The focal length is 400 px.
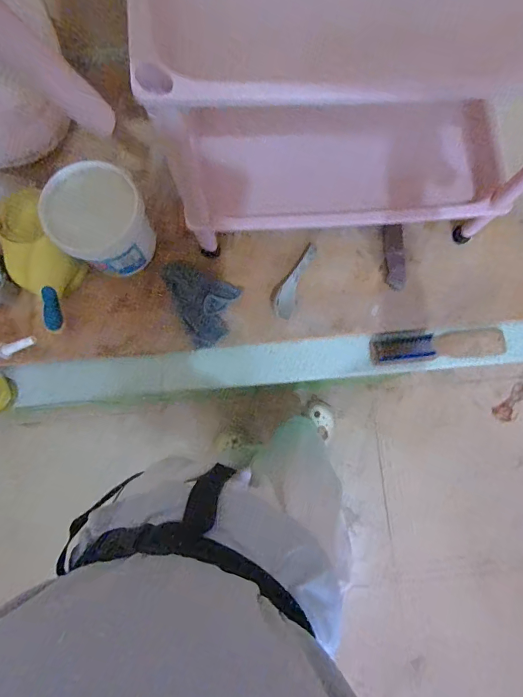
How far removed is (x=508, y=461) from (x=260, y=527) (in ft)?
3.867

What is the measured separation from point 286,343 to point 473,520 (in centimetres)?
104.2

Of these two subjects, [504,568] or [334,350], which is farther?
[504,568]

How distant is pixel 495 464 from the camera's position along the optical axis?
1250 mm

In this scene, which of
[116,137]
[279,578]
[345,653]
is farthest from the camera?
[345,653]

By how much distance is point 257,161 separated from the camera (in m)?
0.559

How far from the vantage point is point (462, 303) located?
1.949ft

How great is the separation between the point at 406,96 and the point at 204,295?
0.396m

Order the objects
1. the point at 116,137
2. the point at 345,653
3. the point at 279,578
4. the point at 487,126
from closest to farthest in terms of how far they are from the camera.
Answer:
1. the point at 279,578
2. the point at 487,126
3. the point at 116,137
4. the point at 345,653

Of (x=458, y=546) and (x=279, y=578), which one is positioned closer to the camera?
(x=279, y=578)

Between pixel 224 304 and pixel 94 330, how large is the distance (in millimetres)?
199

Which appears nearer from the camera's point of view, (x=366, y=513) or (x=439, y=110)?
(x=439, y=110)

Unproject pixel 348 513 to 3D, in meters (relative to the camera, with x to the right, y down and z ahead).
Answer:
(0.270, 0.510, 1.233)

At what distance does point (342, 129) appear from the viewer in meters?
0.561

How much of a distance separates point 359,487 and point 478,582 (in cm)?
44.5

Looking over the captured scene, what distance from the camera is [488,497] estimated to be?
1238 mm

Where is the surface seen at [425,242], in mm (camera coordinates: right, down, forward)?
(255, -165, 602)

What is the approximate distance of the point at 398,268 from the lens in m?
0.598

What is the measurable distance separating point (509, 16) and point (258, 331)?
492 millimetres

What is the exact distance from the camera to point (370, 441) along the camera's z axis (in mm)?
1271

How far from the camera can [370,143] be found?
567mm

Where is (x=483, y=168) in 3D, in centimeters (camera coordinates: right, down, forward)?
(30.5, -24.8, 52.5)

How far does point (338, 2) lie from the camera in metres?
0.481
